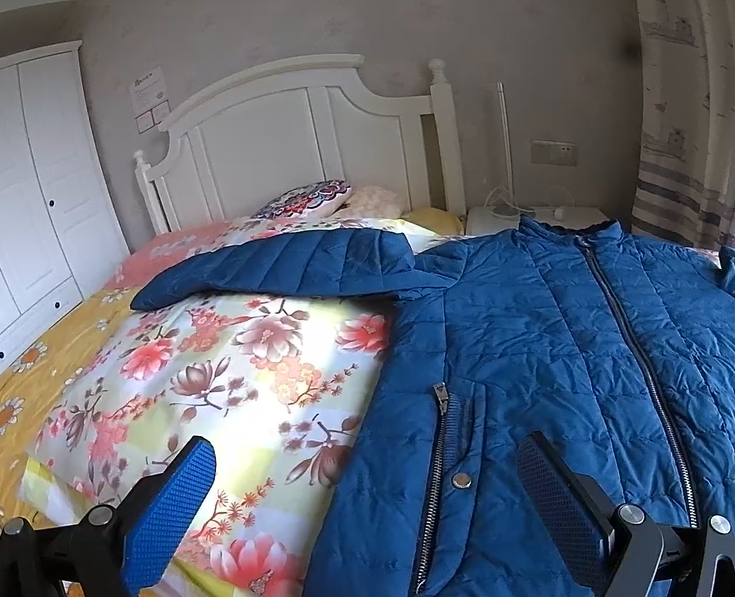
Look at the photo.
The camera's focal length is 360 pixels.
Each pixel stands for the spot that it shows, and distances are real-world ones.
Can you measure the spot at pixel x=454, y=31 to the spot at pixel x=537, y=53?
28.1 cm
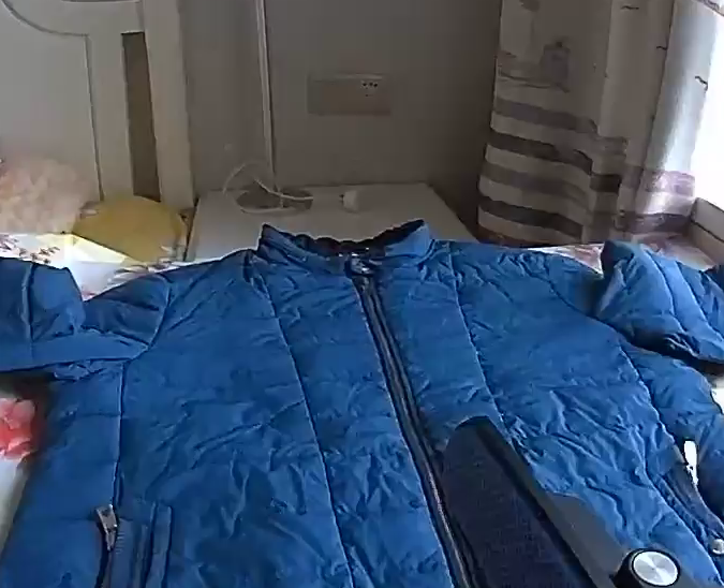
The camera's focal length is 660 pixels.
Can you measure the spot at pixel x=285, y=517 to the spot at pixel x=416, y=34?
116.8 cm
